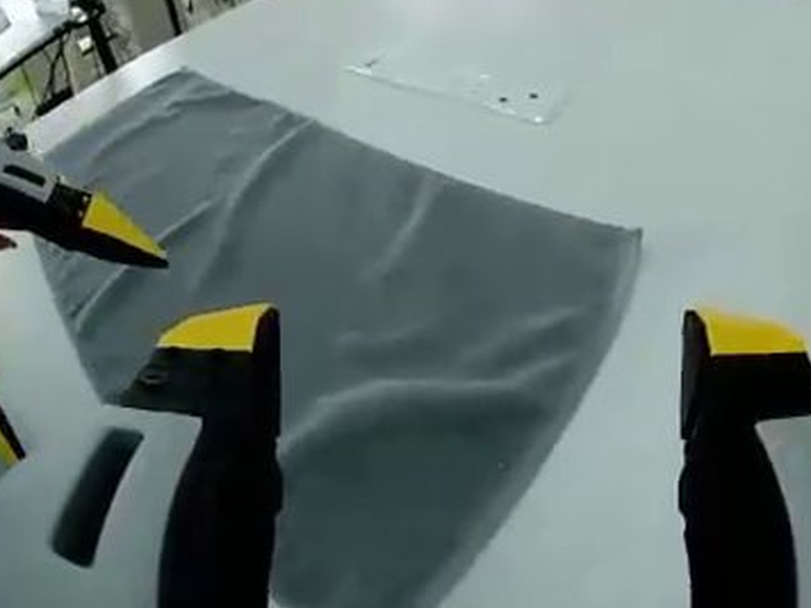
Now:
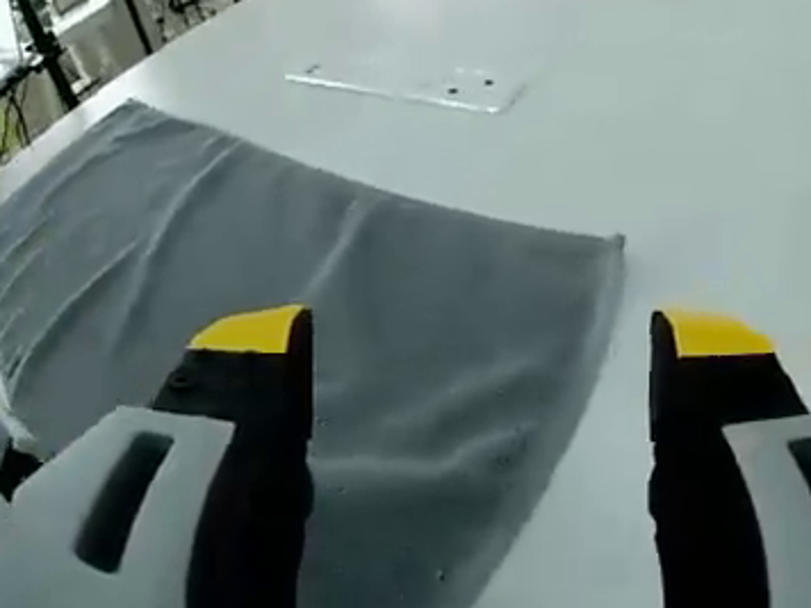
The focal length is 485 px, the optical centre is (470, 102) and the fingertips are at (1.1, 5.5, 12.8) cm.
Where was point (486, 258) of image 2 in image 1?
[539, 237]
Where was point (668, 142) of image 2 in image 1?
[680, 163]
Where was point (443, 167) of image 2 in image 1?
[498, 162]
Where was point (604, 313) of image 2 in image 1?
[625, 284]
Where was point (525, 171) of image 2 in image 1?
[566, 173]
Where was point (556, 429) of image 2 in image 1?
[589, 362]
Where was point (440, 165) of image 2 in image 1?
[496, 160]
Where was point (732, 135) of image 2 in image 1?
[731, 163]
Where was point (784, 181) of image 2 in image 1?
[768, 204]
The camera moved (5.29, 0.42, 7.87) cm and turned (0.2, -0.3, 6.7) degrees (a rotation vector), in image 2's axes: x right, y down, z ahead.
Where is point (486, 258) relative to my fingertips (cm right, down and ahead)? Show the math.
Same point in image 1: (539, 237)
Lens distortion: small
With the camera's turn undone = (539, 237) rotated by (-0.2, 0.3, -6.7) degrees = (557, 230)
Disparity in x = 557 - 486 = 71 px
Pixels from centre = 557 - 470 = 87 px
Depth = (focal length · move right - pixels from centre · move ahead) / disparity = (485 · 5.29 - 87 · 7.87) / 71 = (2565.65 - 684.69) / 71 = 1880.96 / 71 = 26.5 cm
Right of the camera ≈ 0.9 cm
Down from the camera ≈ 8.9 cm
From the fingertips = (right, down, depth) - fingertips = (0.9, 8.9, 26.5) - (1.1, 5.5, 12.8) = (-0.2, 3.4, 13.7) cm
Between the fingers? no
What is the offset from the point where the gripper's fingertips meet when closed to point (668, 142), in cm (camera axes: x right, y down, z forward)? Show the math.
Same point in image 1: (680, 163)
Lens distortion: too large to triangulate
Depth by eye ≈ 32.6 cm
Right of the camera ≈ 14.1 cm
Down from the camera ≈ 2.9 cm
From the fingertips = (right, down, depth) - fingertips = (14.1, 2.9, 32.6) - (1.1, 5.5, 12.8) = (13.0, -2.6, 19.8) cm
Between the fingers? no
